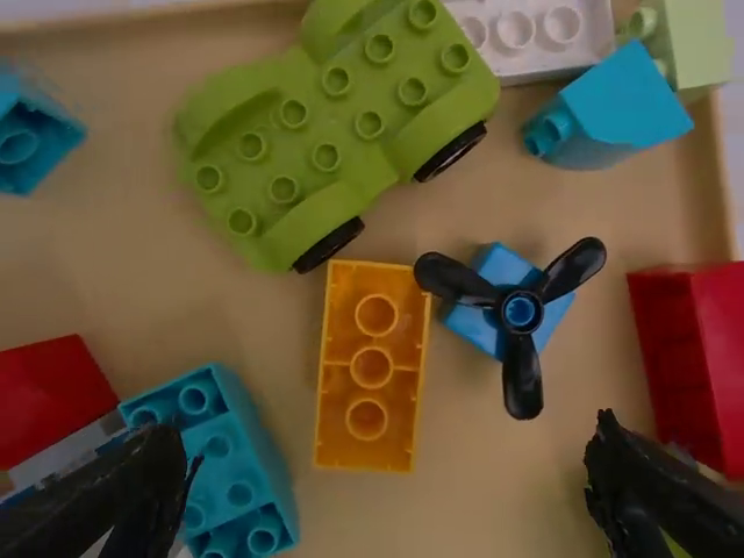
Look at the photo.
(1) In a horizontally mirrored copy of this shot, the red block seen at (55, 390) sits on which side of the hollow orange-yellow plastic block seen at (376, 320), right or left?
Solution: right
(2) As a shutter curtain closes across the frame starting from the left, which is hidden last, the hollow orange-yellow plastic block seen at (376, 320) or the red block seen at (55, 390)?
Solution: the hollow orange-yellow plastic block
